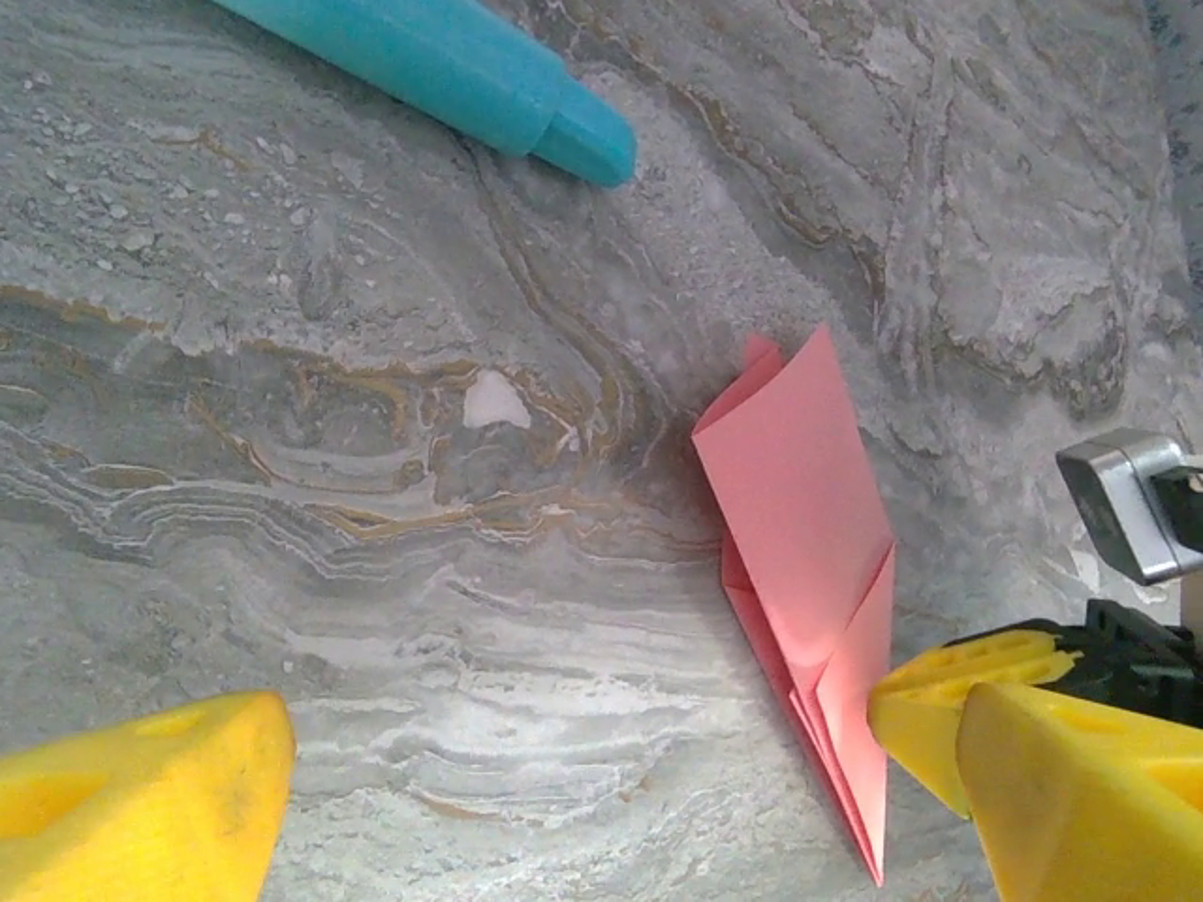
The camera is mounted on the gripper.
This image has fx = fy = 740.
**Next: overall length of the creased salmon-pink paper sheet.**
close to 18.4 centimeters

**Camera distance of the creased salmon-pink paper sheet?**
The camera is 26.6 centimeters from the creased salmon-pink paper sheet.

